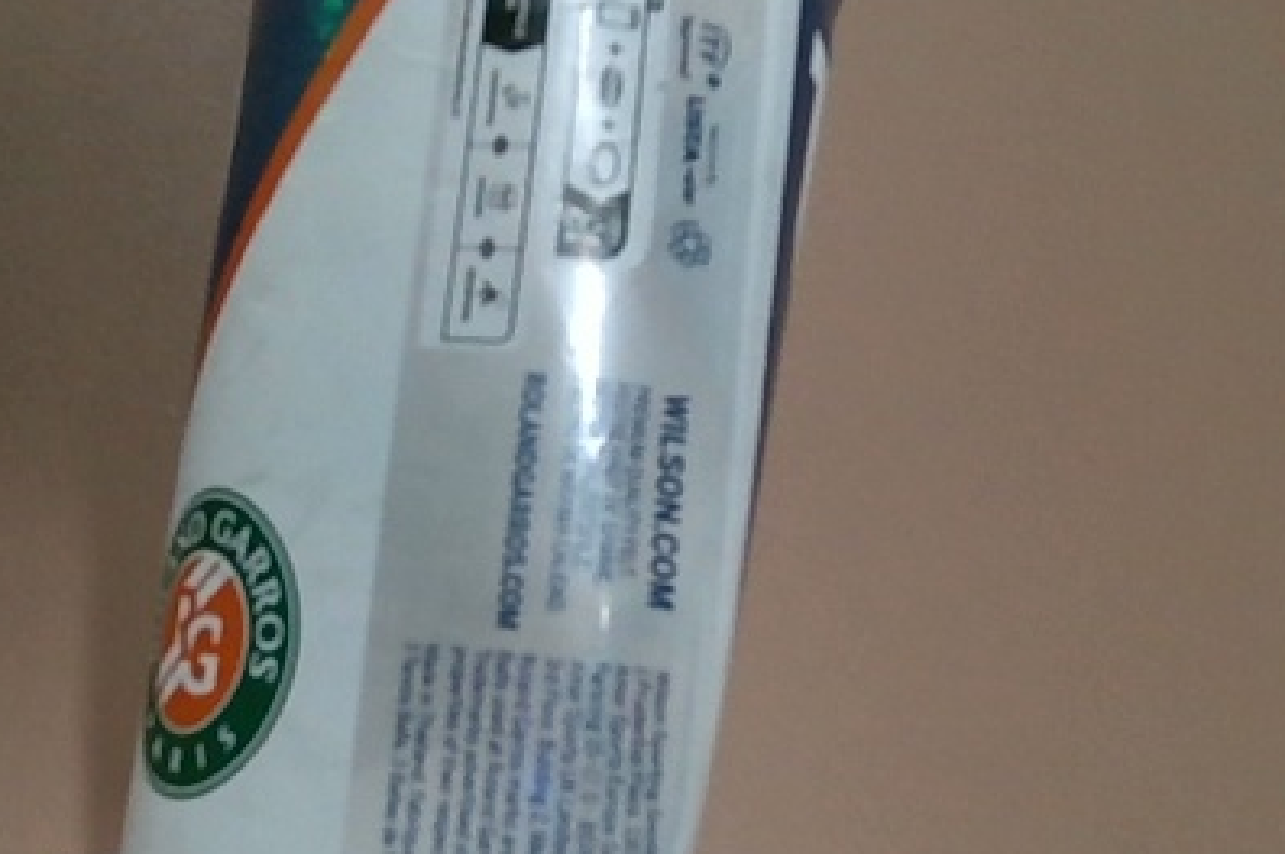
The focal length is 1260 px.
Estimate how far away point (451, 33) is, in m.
0.128
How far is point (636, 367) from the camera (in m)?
0.125
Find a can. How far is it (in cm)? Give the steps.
Position in the image: (548, 1)
Edge pixels: (185, 452), (745, 538)
Apparent size = √((745 − 185)² + (538 − 452)²) = 567 px
Actual size ≈ 6.0 cm
Depth = focal length × actual size / apparent size = 1260 × 6.0 / 567 = 13.3 cm
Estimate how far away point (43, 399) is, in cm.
24.1
